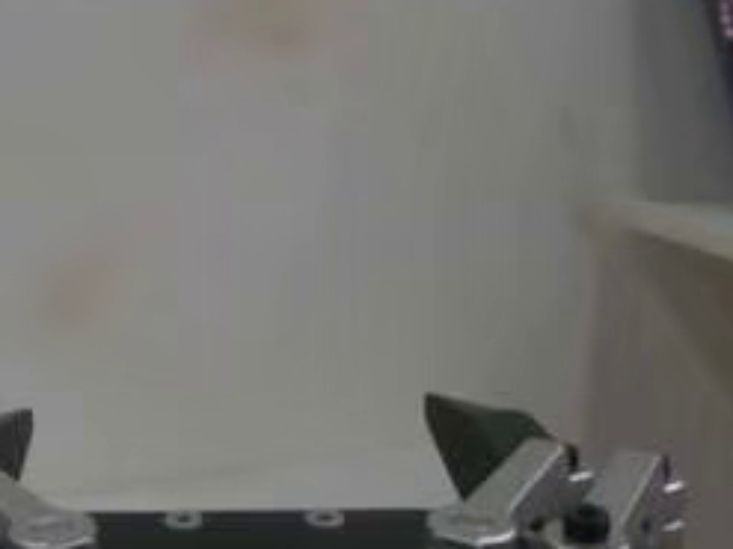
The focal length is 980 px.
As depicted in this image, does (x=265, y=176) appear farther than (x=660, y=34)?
No

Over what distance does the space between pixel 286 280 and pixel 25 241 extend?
184 mm

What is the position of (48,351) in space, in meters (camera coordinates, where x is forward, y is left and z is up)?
(0.655, 0.219, -0.054)

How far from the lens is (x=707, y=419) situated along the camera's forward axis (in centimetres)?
80.8

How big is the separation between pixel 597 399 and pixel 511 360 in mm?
77

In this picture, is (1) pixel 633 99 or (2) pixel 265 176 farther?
(1) pixel 633 99

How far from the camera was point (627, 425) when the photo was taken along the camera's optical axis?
2.607 ft

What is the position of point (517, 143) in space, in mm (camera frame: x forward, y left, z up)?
(728, -105, 95)

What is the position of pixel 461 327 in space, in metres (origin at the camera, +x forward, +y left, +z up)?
(0.742, -0.065, -0.038)

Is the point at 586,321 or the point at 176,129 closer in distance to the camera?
the point at 176,129

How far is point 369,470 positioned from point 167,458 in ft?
0.464

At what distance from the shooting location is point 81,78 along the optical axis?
0.628m

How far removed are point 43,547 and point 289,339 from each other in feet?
1.846

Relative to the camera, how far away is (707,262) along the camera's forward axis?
2.525 feet

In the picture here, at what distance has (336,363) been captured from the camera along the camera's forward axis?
2.357ft

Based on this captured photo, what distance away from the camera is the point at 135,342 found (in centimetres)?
67.2

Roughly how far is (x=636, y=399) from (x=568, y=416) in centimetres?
5.4

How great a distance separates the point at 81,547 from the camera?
146mm

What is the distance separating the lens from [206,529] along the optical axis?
0.166 meters

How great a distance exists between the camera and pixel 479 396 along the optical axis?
0.756 metres

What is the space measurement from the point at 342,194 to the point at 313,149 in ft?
0.126
